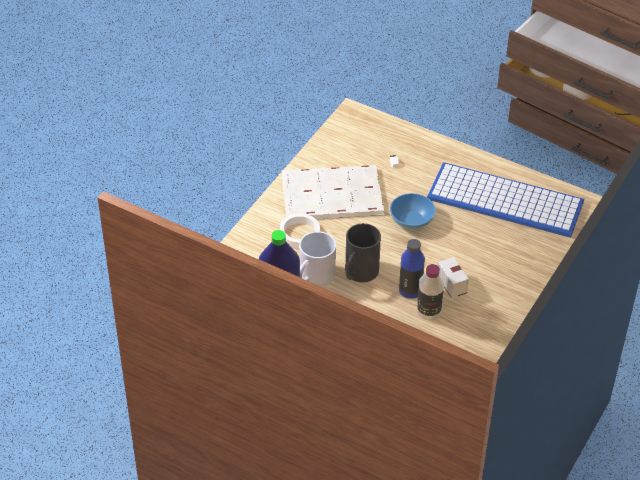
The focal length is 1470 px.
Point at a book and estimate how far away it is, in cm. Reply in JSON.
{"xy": [333, 192], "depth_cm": 356.8}
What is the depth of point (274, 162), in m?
4.734
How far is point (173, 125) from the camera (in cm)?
485.3
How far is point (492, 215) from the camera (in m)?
3.532
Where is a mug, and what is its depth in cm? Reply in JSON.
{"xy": [362, 252], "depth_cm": 331.6}
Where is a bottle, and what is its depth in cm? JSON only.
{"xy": [430, 293], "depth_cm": 324.6}
